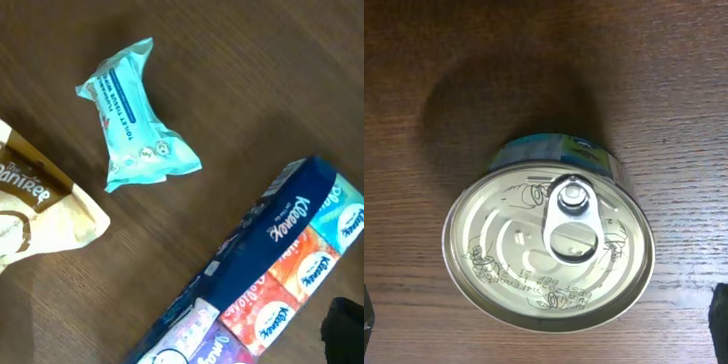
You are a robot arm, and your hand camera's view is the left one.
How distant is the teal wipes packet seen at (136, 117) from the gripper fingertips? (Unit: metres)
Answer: The fingertips are 0.210 m from the teal wipes packet seen at (136, 117).
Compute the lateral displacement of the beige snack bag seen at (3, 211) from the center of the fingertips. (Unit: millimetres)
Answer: Estimate: 113 mm to the left.
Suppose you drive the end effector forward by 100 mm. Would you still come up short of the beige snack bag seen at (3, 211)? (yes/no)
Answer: yes
